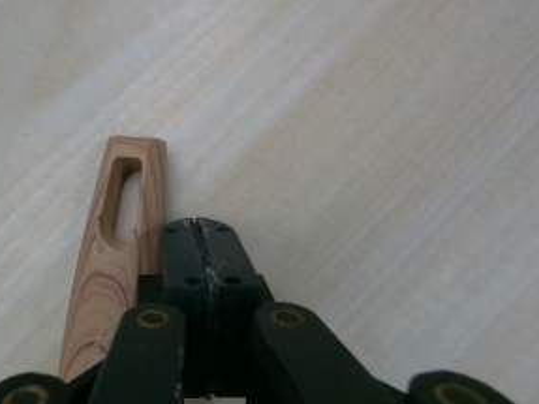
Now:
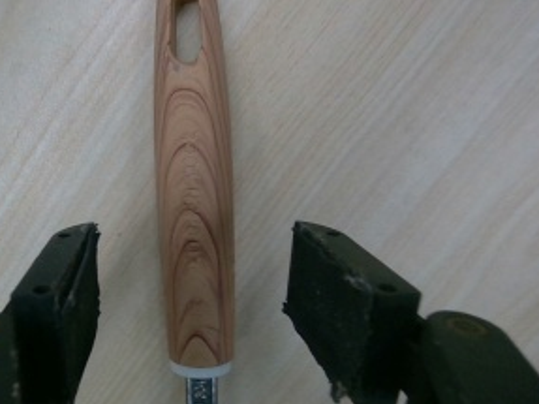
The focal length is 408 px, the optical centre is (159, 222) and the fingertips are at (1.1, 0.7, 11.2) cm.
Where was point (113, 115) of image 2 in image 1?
[23, 276]
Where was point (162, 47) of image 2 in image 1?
[92, 220]
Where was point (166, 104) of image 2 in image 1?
[82, 287]
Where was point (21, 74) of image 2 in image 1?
out of view
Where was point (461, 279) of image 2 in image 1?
out of view
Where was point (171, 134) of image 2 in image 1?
[80, 326]
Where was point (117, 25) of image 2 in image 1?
[47, 179]
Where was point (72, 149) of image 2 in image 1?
out of view
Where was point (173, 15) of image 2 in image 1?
[116, 184]
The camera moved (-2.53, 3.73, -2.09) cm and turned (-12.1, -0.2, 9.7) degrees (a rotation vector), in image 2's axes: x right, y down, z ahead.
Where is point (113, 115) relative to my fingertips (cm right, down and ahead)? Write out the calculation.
Match in image 1: (23, 276)
Lens distortion: small
Without the rotation = (23, 276) rotated by (12.1, 0.2, -9.7) degrees = (30, 212)
Shift in y = 212 - 115 = 97 px
Pixels from centre = 212 - 222 = -10 px
Depth = (focal length · move down - pixels from centre · move ahead) / shift = (408 · 3.73 - (-10) · (-2.09)) / 97 = (1521.84 - 20.9) / 97 = 1500.94 / 97 = 15.5 cm
Right of the camera = (x - centre x) · depth / focal length = (113 - 159) · 15.5 / 408 = -1.7 cm
Down from the camera = (y - centre y) · depth / focal length = (115 - 222) · 15.5 / 408 = -4.1 cm
Offset = (right, down, depth) - fingertips = (-1.7, -4.1, 15.5) - (1.1, 0.7, 11.2) = (-2.8, -4.8, 4.3) cm
Would closing now pinch that exact spot? no
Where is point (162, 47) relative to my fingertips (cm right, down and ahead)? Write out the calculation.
Match in image 1: (92, 220)
Lens distortion: small
Without the rotation = (92, 220) rotated by (12.1, 0.2, -9.7) degrees = (85, 144)
Shift in y = 144 - 47 = 97 px
Pixels from centre = 144 - 222 = -78 px
Depth = (focal length · move down - pixels from centre · move ahead) / shift = (408 · 3.73 - (-78) · (-2.09)) / 97 = (1521.84 - 163.02) / 97 = 1358.82 / 97 = 14.0 cm
Right of the camera = (x - centre x) · depth / focal length = (162 - 159) · 14.0 / 408 = 0.1 cm
Down from the camera = (y - centre y) · depth / focal length = (47 - 222) · 14.0 / 408 = -6.0 cm
Offset = (right, down, depth) - fingertips = (0.1, -6.0, 14.0) - (1.1, 0.7, 11.2) = (-1.0, -6.7, 2.8) cm
Would closing now pinch that exact spot? no
